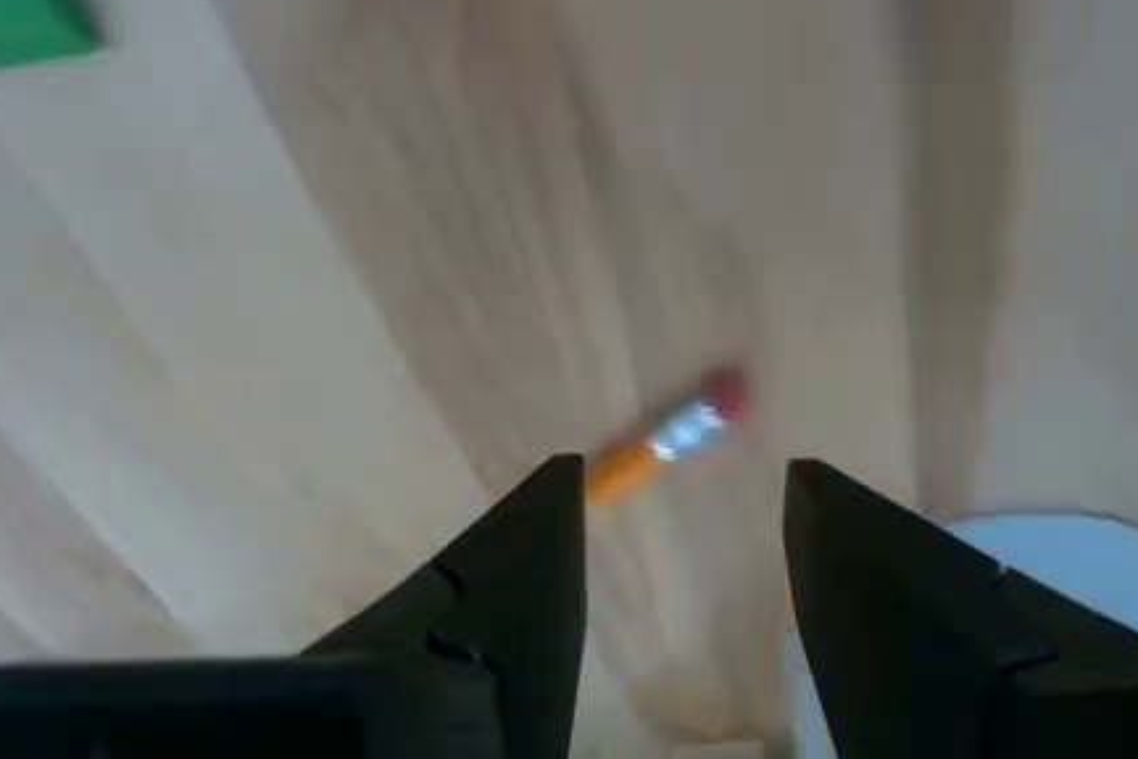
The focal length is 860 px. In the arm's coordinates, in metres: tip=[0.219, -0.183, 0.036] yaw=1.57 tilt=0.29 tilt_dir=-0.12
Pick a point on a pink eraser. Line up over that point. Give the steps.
Pink eraser: pixel (725, 393)
Going straight down, the gripper lands at: (690, 309)
Gap right in the image ≈ 0.007 m
Gap up in the image ≈ -0.019 m
Image right, in the arm's axes = (cos(yaw), sin(yaw)) = (cos(1.57), sin(1.57)) = (0.001, 1.000)
Image up, in the arm's axes = (-sin(yaw), cos(yaw)) = (-1.000, 0.001)
Move = gap right × image right + gap up × image up = 0.007 × (0.001, 1.000) + (-0.019) × (-1.000, 0.001) = (0.019, 0.007) m
Target = tip + move = (0.219, -0.183) + (0.019, 0.007) = (0.238, -0.176) m
Distance to move = √(0.019² + 0.007²) = 0.02025 m
Lined up before the move (within 0.02 m)? 0.02025 ≥ 0.02, so no
